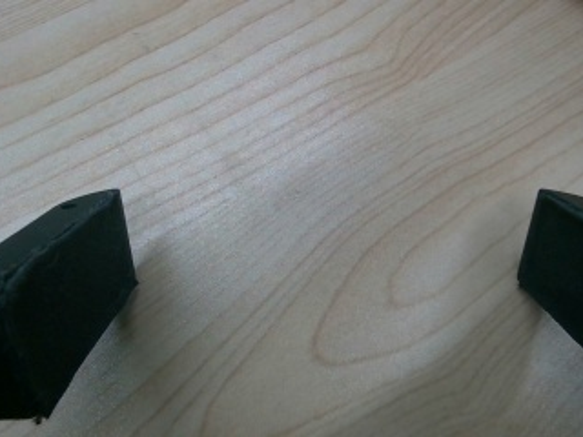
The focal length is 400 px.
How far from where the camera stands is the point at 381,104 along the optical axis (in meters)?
0.116

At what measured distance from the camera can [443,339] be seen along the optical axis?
9.1 cm

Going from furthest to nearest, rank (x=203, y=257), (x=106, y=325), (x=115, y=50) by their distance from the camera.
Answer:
(x=115, y=50) > (x=203, y=257) > (x=106, y=325)

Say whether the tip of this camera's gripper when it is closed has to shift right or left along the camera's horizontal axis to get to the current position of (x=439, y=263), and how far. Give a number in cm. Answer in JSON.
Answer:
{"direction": "right", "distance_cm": 3.0}

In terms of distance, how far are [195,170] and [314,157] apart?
1.28 inches

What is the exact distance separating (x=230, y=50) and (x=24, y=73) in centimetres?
6.2

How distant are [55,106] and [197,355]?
8.3 cm

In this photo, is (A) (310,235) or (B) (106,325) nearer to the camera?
(B) (106,325)

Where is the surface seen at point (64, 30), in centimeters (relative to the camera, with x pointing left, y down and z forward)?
(7.2, -6.0, 12.7)

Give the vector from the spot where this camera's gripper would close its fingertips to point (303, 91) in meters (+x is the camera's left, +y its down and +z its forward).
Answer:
(0.004, -0.033, 0.010)

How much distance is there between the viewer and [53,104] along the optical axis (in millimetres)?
116

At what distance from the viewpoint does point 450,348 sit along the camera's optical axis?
0.297 ft

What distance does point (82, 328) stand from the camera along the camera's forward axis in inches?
2.77

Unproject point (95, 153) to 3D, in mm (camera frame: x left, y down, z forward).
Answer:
(54, -18, 111)

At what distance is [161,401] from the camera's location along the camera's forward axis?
87 millimetres

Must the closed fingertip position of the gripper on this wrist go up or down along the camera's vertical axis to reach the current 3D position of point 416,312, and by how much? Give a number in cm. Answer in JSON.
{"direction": "down", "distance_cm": 2.7}

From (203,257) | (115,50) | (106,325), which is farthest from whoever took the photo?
(115,50)

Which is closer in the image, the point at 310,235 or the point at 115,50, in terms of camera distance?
the point at 310,235

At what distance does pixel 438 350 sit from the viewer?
90 millimetres

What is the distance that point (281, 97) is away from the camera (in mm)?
117

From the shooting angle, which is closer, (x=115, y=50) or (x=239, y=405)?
(x=239, y=405)

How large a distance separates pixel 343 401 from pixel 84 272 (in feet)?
0.195

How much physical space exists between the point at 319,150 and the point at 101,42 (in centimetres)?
7.8

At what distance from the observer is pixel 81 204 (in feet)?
0.254

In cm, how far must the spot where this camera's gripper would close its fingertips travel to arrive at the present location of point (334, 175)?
0.8

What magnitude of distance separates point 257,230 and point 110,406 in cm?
5.2

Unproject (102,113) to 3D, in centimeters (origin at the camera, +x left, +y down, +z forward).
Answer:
(5.4, -3.0, 11.5)
